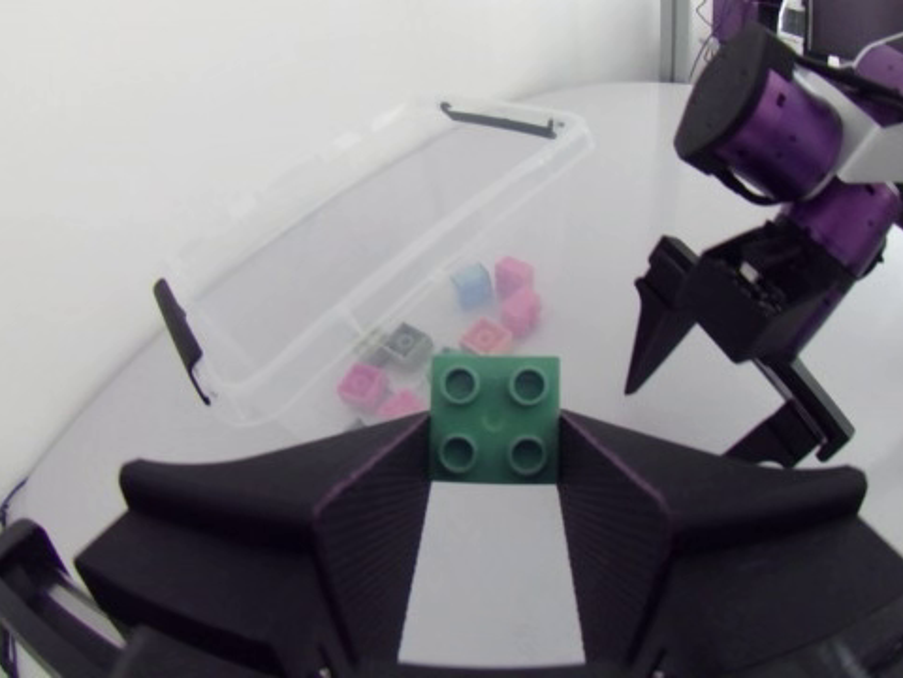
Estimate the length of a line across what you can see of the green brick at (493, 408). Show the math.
Actual size ≈ 3.1 cm
Edges: (493, 356), (493, 483)
Apparent size = 483 - 356 = 127 px
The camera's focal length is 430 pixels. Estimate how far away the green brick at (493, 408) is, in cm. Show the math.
Distance = focal length * actual size / apparent size = 430 * 3.1 / 127 = 10.5 cm
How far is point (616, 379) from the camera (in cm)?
33.3
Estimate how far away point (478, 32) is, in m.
0.66
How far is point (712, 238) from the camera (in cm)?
43.5
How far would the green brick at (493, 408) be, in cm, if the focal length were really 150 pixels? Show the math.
Distance = focal length * actual size / apparent size = 150 * 3.1 / 127 = 3.7 cm
